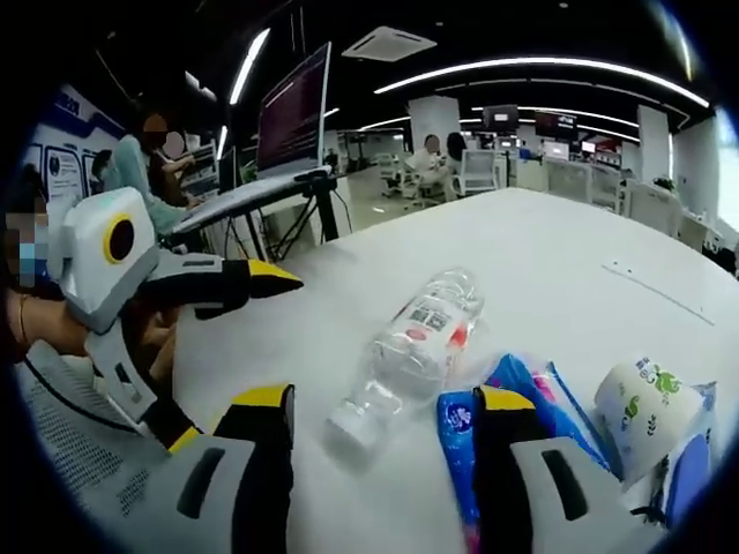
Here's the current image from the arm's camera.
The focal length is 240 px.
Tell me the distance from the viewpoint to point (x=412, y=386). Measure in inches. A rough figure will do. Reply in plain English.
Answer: The distance from the camera to point (x=412, y=386) is 6 in.
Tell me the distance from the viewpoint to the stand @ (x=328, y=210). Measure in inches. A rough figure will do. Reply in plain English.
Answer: The distance from the camera to the stand @ (x=328, y=210) is 22 in.
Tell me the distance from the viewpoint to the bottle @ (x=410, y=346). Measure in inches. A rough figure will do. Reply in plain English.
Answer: The distance from the camera to the bottle @ (x=410, y=346) is 6 in.
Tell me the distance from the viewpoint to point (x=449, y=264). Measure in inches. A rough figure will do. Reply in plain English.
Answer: The distance from the camera to point (x=449, y=264) is 13 in.
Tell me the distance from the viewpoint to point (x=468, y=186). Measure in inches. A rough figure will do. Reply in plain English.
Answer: The distance from the camera to point (x=468, y=186) is 98 in.
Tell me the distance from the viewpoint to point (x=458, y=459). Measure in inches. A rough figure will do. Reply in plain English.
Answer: The distance from the camera to point (x=458, y=459) is 4 in.
